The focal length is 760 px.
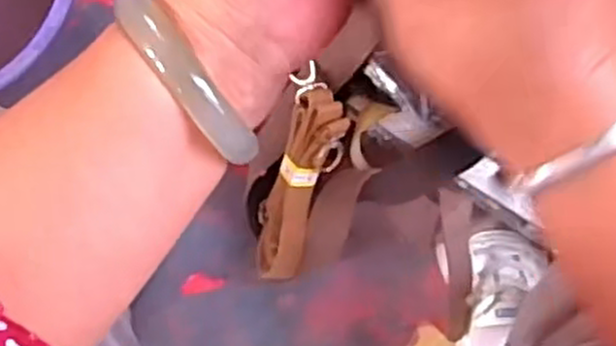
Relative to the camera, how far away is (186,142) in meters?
0.256

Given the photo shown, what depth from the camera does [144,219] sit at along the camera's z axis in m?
0.254

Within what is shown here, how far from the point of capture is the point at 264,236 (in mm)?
759

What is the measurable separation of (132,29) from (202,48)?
2.6 cm

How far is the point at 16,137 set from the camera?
9.92 inches

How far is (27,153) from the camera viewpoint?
24.9 cm

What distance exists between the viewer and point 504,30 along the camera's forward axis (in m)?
0.238

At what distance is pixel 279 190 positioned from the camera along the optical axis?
0.730 m

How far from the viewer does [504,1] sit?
234 millimetres

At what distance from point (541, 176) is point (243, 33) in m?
0.107

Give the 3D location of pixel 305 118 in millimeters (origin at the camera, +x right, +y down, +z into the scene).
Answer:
(-5, -48, 675)

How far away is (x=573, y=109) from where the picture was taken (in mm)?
252

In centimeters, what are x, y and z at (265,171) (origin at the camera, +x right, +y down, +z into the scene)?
(-4.3, -0.3, 73.1)

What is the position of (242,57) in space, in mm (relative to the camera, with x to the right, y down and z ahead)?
(-23, -39, 257)

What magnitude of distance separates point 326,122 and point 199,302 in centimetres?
24.0
